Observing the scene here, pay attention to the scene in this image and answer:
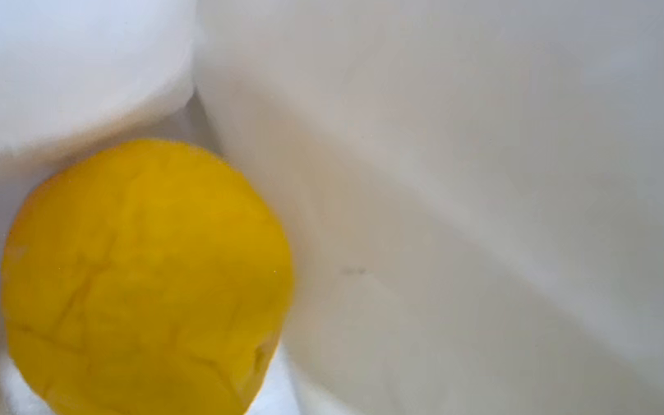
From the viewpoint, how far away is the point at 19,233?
0.379 ft

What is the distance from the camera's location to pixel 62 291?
0.348ft

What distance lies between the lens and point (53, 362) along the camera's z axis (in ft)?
0.352

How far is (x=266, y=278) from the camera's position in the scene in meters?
0.126

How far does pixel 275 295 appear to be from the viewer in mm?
130

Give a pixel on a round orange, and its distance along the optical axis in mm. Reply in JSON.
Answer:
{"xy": [145, 293], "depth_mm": 108}

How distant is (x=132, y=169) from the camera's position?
116mm

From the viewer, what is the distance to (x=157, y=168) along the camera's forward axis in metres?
0.118

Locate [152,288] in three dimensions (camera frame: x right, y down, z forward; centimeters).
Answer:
(-3.7, 1.6, 10.8)

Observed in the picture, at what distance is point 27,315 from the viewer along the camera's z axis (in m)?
0.108
